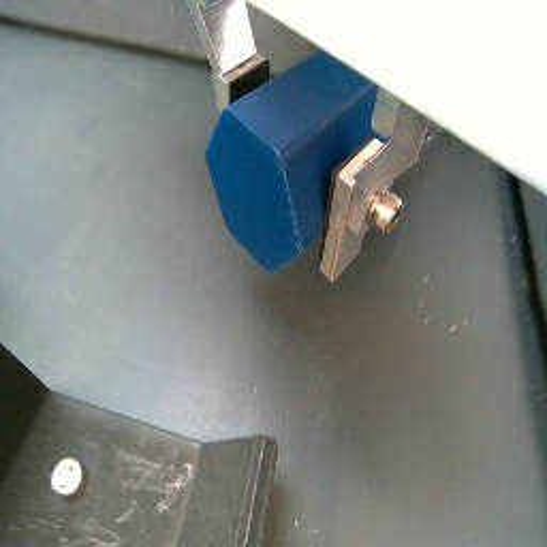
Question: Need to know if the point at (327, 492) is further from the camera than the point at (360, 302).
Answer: No.

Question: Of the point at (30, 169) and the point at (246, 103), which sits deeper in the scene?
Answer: The point at (30, 169).

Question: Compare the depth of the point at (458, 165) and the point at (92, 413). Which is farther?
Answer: The point at (458, 165).

